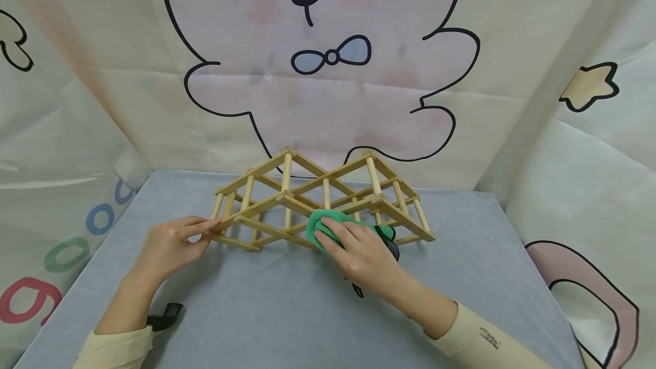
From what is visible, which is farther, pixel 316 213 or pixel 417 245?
pixel 417 245

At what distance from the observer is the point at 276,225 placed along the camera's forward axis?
0.579m

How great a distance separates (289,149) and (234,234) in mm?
277

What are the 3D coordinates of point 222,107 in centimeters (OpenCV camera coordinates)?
(-23.5, -20.1, 54.6)

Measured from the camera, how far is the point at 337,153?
0.662 m

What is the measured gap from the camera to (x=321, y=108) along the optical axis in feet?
1.864

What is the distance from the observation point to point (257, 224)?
16.95 inches

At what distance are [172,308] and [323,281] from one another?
0.278 m

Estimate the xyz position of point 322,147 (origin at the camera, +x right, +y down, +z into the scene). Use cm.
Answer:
(-0.6, -11.7, 64.9)

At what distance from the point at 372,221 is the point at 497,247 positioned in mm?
325

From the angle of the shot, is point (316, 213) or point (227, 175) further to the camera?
point (227, 175)

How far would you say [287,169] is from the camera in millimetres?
403

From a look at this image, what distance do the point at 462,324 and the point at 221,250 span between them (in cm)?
46.6

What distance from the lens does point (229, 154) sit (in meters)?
0.647

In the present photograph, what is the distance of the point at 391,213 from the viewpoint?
15.76 inches

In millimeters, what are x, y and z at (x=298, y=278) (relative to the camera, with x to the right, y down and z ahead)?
(-55, 215, 503)

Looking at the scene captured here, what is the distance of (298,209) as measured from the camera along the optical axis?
0.383 meters

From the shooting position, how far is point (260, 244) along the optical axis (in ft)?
1.688

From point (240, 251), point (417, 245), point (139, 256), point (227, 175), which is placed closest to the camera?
point (139, 256)

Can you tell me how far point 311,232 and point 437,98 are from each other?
0.433m

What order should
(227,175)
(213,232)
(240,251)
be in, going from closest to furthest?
(213,232), (240,251), (227,175)

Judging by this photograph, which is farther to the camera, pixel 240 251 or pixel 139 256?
pixel 240 251

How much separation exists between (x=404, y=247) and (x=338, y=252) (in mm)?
306
